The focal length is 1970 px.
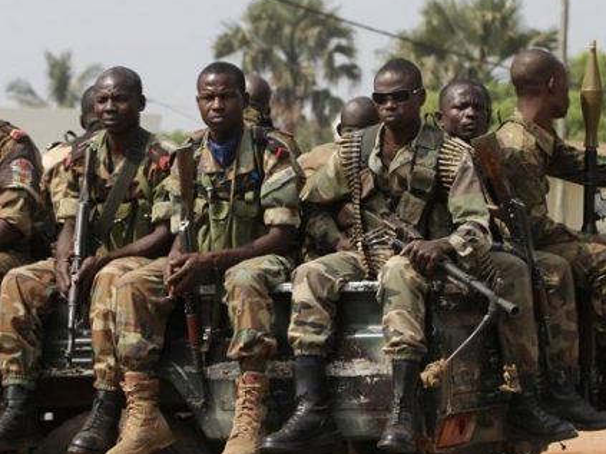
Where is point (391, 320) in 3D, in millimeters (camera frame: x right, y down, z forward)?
(331, 347, 7361)

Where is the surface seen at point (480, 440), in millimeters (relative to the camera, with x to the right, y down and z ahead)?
(717, 862, 7985)

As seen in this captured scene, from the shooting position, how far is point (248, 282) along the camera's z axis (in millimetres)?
7594

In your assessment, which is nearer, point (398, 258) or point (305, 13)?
point (398, 258)

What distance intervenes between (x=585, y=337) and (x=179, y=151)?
6.75 ft

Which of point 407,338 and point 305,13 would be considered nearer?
point 407,338

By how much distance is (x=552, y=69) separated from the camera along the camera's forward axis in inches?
360

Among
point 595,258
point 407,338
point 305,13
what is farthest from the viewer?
point 305,13

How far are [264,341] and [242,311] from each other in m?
0.15

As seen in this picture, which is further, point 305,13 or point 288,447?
point 305,13

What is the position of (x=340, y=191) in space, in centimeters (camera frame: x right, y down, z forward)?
(15, -15, 810)

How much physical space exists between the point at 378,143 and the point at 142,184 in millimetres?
1043

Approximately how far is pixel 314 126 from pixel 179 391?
1899 inches

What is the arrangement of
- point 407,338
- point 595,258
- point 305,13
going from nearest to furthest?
point 407,338
point 595,258
point 305,13

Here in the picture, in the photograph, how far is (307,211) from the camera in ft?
27.0

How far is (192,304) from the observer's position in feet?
25.5

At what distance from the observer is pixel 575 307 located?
8.50 m

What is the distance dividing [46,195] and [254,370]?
5.23 feet

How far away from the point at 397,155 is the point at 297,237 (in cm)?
58

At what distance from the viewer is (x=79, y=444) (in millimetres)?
7773

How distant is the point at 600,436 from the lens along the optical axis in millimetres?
17873

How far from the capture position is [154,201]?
329 inches

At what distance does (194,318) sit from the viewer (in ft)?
25.5
